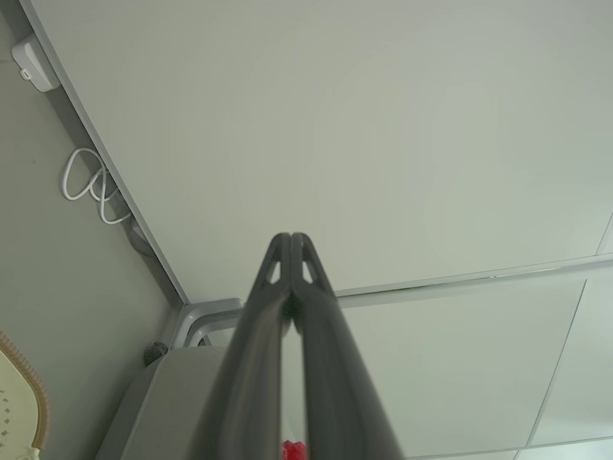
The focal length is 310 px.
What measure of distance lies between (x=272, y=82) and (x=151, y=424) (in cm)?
69.3

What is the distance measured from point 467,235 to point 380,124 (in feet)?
1.27

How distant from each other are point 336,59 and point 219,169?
339mm

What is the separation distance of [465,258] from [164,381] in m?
0.80

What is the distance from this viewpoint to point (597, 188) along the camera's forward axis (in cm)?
73.7

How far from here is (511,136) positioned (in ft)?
2.18

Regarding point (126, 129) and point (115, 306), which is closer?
point (126, 129)

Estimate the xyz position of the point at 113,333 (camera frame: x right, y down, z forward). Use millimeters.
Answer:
(-456, 245, 728)

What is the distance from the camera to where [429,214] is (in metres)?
0.78

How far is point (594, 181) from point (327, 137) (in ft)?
2.11

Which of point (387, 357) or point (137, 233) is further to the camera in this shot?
point (387, 357)

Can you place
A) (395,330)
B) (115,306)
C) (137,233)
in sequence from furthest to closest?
(395,330) > (137,233) > (115,306)

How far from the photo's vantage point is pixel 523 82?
60.4 cm

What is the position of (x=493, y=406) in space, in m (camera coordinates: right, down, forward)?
(0.737, 0.695, 1.239)

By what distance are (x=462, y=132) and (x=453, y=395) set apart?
1021mm

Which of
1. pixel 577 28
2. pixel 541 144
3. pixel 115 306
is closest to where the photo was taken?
pixel 577 28

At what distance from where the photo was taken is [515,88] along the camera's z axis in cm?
61.0

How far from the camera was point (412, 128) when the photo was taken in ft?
2.15

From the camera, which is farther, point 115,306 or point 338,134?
point 115,306

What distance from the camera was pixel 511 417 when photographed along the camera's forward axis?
1.28m

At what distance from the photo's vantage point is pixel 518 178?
2.366 feet

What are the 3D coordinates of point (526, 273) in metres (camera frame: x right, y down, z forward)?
(0.624, 0.122, 0.890)

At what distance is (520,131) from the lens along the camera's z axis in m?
0.66
